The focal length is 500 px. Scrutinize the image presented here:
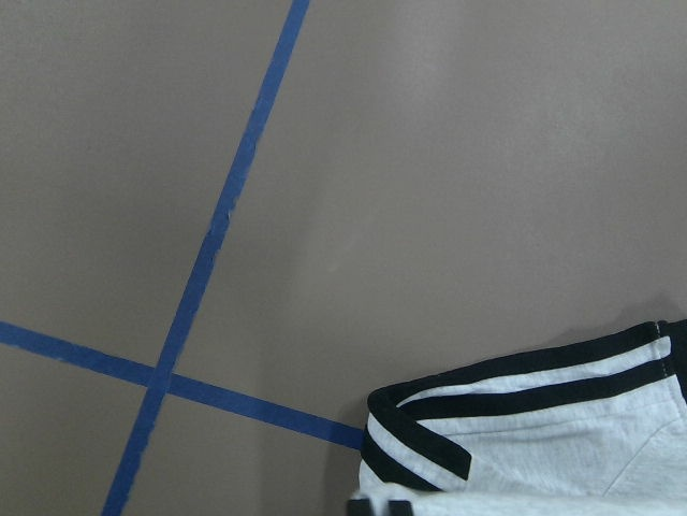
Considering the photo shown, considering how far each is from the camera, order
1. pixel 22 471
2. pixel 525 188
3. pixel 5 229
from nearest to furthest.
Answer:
pixel 22 471 → pixel 5 229 → pixel 525 188

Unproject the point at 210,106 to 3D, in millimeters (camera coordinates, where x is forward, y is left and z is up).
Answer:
(282, 75, 87)

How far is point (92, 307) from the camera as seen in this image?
253 mm

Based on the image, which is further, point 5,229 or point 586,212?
point 586,212

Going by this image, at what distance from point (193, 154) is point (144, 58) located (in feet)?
0.213

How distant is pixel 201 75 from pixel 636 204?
0.873 feet

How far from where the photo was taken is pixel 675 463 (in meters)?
0.266

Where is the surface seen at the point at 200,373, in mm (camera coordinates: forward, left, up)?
(252, 72, -57)

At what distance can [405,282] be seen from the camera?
0.894ft

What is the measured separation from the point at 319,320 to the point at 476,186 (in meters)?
0.119

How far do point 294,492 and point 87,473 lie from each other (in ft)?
0.325

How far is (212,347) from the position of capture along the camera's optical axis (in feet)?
0.837

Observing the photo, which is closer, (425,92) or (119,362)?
(119,362)

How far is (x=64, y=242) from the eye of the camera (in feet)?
0.848

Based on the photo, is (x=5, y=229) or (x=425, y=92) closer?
(x=5, y=229)

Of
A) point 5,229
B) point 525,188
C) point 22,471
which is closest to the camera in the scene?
point 22,471

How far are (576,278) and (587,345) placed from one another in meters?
0.038

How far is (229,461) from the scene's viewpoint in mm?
244

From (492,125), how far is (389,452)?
194 millimetres

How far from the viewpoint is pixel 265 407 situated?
25.1 cm

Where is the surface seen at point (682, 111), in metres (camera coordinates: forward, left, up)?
(0.315, -0.214, 0.095)

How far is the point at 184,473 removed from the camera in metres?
0.242

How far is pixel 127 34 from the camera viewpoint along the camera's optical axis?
0.939 ft
